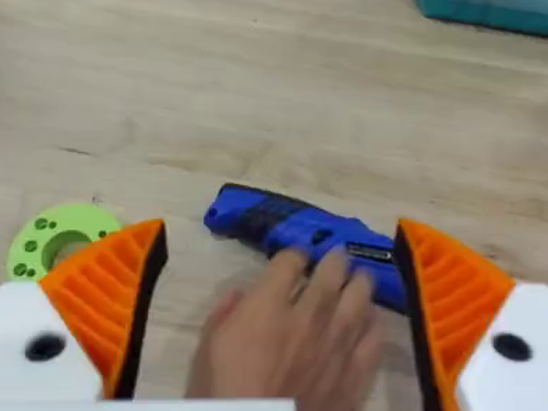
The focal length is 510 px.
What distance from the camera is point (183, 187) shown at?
440mm

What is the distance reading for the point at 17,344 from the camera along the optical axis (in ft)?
0.390

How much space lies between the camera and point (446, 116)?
0.471 meters

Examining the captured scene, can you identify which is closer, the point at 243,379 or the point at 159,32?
the point at 243,379

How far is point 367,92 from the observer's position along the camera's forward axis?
47.0 cm

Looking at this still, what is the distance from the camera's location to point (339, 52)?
47.6 cm

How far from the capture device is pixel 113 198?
433 millimetres

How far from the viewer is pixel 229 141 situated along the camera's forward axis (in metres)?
0.451

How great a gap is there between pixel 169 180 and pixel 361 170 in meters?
0.169

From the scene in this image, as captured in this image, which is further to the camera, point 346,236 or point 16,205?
point 16,205

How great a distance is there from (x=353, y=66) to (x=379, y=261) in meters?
0.208

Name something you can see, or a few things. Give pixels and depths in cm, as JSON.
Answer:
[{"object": "blue-handled screwdriver", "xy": [300, 234], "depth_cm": 36.6}, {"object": "lime-green disc", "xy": [63, 238], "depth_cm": 40.1}]

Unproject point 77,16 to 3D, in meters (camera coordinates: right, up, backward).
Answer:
(-0.180, 0.174, -0.464)

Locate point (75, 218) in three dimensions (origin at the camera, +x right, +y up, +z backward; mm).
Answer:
(-157, -10, -401)

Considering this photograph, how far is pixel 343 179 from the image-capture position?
452mm

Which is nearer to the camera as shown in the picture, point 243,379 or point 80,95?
point 243,379

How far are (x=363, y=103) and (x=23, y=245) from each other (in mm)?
310
